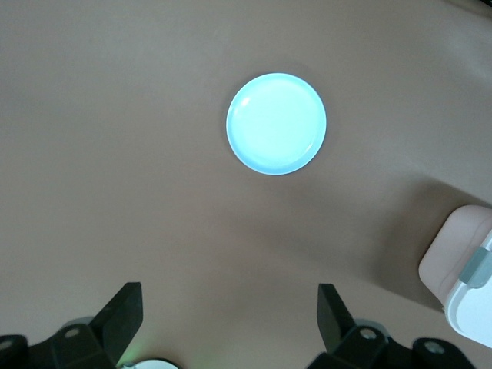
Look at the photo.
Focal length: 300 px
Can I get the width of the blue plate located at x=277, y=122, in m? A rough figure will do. 0.19 m.
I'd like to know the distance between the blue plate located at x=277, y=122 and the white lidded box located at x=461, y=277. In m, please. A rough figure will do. 0.41 m.
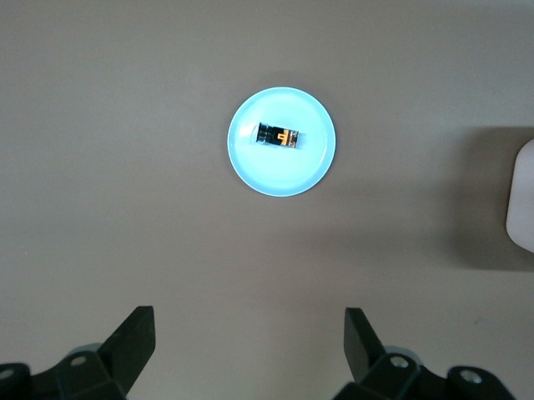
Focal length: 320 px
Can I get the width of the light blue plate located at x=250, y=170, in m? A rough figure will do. 0.19 m.
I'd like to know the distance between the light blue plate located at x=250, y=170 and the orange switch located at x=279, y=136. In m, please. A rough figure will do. 0.08 m.
